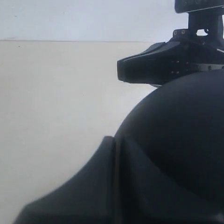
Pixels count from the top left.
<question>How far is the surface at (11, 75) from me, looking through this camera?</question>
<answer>I'd say 45.8 centimeters.</answer>
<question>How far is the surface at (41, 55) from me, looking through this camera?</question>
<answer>I'd say 53.0 centimeters.</answer>
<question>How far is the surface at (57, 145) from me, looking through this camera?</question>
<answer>I'd say 43.7 centimeters.</answer>
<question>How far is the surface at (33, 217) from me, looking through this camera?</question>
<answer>I'd say 5.2 centimeters.</answer>
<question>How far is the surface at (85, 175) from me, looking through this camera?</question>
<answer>I'd say 7.9 centimeters.</answer>
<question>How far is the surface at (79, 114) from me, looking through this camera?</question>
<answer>I'd say 50.5 centimeters.</answer>
